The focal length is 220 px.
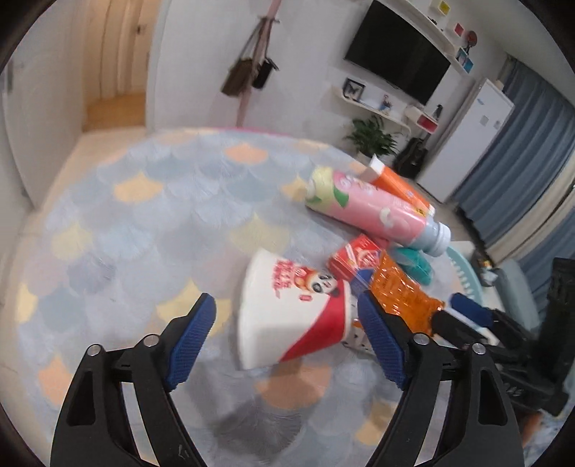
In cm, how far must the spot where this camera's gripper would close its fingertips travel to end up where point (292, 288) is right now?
2.2

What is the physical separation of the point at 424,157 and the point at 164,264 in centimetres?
284.0

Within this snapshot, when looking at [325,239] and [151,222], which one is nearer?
[151,222]

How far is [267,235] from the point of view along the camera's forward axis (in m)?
0.21

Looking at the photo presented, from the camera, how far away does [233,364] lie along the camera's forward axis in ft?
0.45

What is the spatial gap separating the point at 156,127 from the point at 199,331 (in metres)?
1.79

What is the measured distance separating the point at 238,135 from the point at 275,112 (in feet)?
4.80

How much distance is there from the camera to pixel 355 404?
0.14 m

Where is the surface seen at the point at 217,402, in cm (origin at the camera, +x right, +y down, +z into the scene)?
(-4.9, 11.5, 11.7)

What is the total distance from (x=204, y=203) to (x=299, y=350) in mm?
163

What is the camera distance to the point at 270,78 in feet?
4.17

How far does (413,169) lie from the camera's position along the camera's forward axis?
2.27 m

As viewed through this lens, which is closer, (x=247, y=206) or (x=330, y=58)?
(x=247, y=206)

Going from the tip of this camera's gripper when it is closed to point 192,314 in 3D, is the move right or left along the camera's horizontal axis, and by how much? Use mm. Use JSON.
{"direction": "left", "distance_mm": 42}

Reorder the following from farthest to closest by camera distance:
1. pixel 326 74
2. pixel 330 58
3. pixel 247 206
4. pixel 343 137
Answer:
pixel 343 137
pixel 326 74
pixel 330 58
pixel 247 206

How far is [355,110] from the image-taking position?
1629 mm

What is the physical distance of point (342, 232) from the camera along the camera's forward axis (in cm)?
24.9

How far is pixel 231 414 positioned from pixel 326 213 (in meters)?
0.20

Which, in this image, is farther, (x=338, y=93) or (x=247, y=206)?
(x=338, y=93)

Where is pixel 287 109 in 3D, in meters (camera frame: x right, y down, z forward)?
(-0.002, -1.003, 1.514)

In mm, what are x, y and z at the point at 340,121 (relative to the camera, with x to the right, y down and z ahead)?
(456, -1015, 1708)

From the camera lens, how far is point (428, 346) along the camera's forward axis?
0.06 metres

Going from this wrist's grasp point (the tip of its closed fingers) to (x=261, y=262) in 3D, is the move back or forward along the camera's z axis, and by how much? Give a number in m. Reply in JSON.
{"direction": "forward", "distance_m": 0.034}

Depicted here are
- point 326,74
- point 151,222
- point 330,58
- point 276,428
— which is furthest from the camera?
point 326,74

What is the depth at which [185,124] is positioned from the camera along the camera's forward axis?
4.537ft

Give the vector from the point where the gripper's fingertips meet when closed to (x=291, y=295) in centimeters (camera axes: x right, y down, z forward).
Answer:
(0.3, 0.5, 1.8)

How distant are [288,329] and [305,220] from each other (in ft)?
0.44
